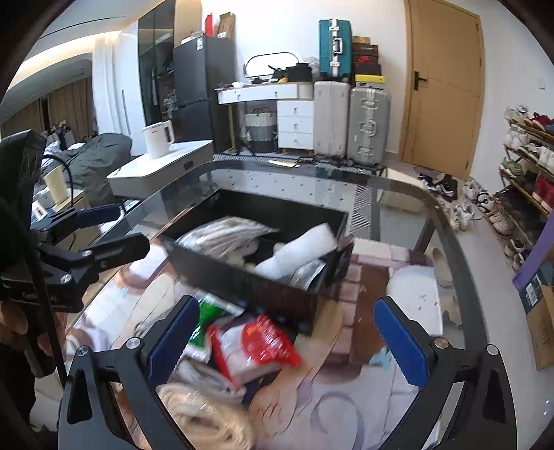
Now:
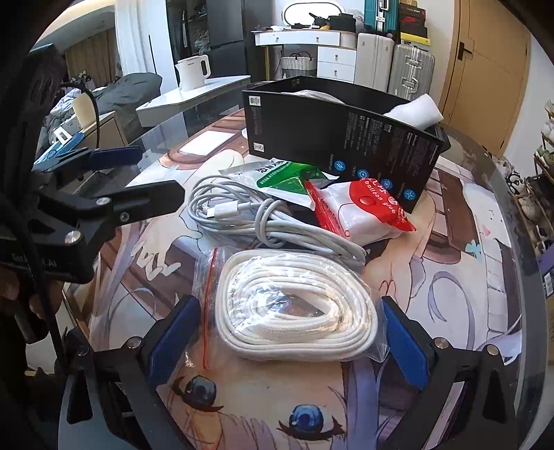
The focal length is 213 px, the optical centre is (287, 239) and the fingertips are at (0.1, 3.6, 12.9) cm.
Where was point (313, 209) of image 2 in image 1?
[208, 359]
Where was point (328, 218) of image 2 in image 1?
[222, 362]
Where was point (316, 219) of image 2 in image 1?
[216, 361]
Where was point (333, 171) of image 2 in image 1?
[239, 305]
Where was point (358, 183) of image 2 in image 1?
[250, 327]
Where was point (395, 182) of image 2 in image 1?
[288, 318]
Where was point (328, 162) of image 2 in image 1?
[235, 298]
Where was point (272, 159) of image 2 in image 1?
[195, 290]
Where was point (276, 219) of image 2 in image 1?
[182, 369]
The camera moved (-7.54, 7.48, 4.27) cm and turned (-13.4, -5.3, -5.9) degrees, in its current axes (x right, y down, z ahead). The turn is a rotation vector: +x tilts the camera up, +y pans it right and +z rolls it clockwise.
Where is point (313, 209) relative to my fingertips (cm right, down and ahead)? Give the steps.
Same point in image 1: (208, 359)
Lens distortion: too large to triangulate
Depth by eye ≈ 12.9 cm
Right of the camera = (x - centre x) · depth / focal length = (313 - 287) · 12.9 / 213 = 1.6 cm
Down from the camera = (y - centre y) · depth / focal length = (209 - 239) · 12.9 / 213 = -1.8 cm
From the fingertips = (right, down, depth) - fingertips = (1.6, -1.8, 12.9) - (0.1, 3.6, 12.9) = (1.5, -5.4, 0.0) cm
Would closing now pinch that exact spot? no
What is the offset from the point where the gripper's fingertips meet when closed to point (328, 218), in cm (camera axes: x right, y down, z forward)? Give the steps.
Same point in image 1: (222, 362)
Lens distortion: too large to triangulate
Depth by eye ≈ 13.4 cm
Right of the camera = (x - centre x) · depth / focal length = (328 - 287) · 13.4 / 213 = 2.6 cm
Down from the camera = (y - centre y) · depth / focal length = (218 - 239) · 13.4 / 213 = -1.3 cm
From the fingertips = (right, down, depth) - fingertips = (2.6, -1.3, 13.4) - (0.1, 3.6, 12.9) = (2.5, -4.9, 0.5) cm
Would closing now pinch that exact spot? no
